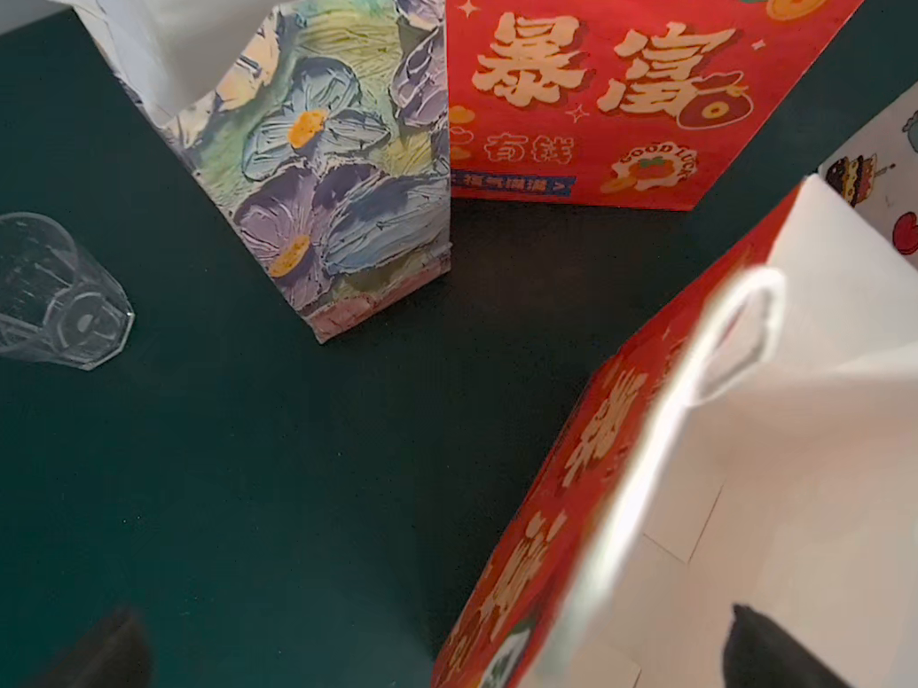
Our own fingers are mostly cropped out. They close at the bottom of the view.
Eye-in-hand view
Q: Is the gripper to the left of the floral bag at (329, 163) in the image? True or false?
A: False
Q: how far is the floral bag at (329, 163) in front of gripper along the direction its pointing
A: 205 mm
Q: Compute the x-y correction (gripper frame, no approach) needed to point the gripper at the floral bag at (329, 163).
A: Left: 47 mm and up: 21 mm
